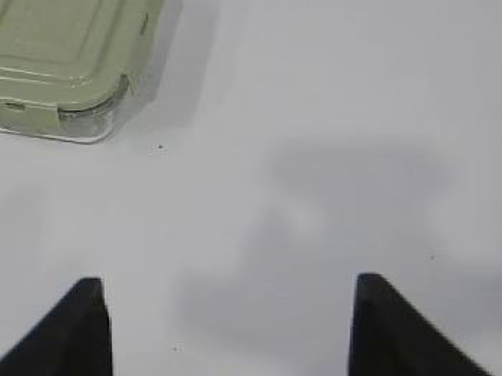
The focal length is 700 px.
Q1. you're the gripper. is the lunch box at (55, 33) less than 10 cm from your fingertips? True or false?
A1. False.

